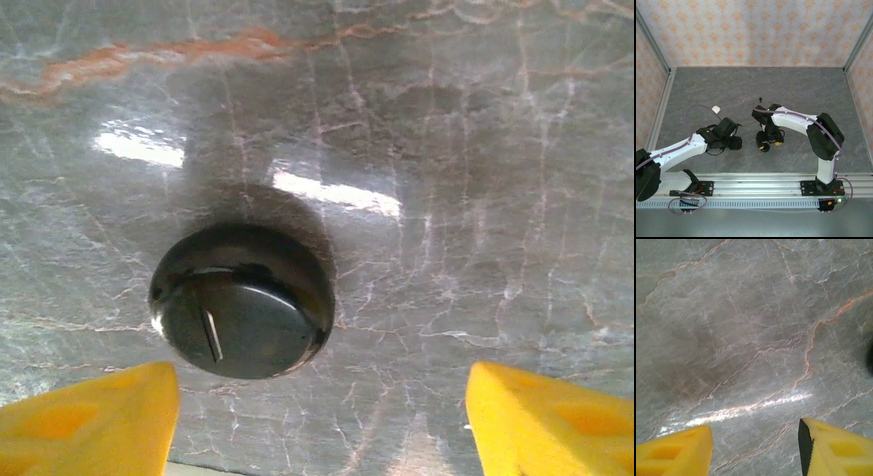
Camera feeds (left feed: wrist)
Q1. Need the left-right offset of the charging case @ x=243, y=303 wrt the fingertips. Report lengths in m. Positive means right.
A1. -0.019

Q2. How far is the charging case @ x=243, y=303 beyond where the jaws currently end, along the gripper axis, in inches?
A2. 0.3

